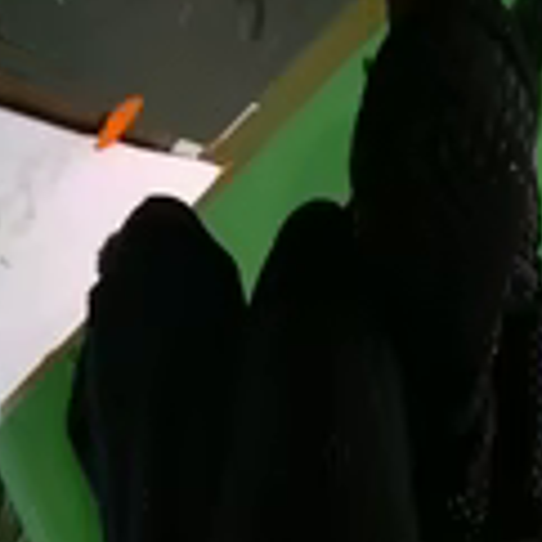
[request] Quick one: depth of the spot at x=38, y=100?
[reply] 15.6 cm
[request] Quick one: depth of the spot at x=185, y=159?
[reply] 28.8 cm
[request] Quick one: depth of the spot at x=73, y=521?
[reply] 139.3 cm
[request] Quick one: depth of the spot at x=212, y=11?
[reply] 18.5 cm
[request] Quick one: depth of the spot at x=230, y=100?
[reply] 27.0 cm
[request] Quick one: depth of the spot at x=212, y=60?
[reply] 21.6 cm
